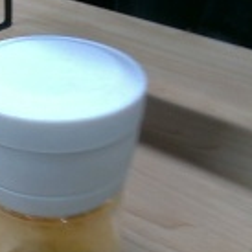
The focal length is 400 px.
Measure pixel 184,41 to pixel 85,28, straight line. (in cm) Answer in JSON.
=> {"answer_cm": 10.0}
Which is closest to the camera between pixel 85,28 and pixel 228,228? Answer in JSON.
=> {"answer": "pixel 228,228"}
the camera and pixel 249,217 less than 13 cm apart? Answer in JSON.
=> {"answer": false}
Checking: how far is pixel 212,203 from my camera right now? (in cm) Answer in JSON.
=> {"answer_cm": 22.5}
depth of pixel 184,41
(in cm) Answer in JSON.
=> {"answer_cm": 41.4}
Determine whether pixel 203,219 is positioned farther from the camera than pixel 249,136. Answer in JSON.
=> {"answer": false}
